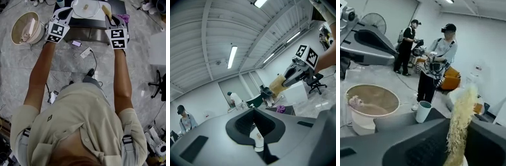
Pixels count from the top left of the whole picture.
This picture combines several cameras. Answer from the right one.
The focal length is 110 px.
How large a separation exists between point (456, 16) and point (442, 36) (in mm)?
989

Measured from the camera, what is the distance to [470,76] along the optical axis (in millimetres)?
2952

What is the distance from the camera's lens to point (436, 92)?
3301 millimetres

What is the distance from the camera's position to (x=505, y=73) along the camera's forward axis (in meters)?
2.447

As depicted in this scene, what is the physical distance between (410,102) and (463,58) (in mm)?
2276

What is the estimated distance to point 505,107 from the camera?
205.1 centimetres

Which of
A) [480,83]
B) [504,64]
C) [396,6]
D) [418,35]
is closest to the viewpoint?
[504,64]

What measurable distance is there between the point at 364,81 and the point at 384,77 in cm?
64.0

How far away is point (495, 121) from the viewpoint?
2.249m

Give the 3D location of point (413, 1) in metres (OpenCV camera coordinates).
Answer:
(-0.593, -3.203, 3.885)

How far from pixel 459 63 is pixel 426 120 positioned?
3.270 metres

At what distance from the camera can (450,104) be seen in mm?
2622

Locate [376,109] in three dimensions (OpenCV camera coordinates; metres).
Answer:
(-0.664, 0.377, 1.651)

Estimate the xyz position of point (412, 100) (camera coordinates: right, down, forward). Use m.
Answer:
(-0.242, 0.386, 2.593)

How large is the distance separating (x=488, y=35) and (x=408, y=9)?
3251 mm

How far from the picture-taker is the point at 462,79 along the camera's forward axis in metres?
3.560

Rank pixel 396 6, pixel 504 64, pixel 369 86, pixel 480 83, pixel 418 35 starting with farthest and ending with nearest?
pixel 418 35, pixel 396 6, pixel 480 83, pixel 504 64, pixel 369 86

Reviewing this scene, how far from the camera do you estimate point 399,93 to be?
2.700 meters

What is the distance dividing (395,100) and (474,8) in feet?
11.226

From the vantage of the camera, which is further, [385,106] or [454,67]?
[454,67]

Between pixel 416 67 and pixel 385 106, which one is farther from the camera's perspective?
pixel 416 67

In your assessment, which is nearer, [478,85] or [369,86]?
[369,86]

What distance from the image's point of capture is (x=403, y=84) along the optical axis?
10.598ft
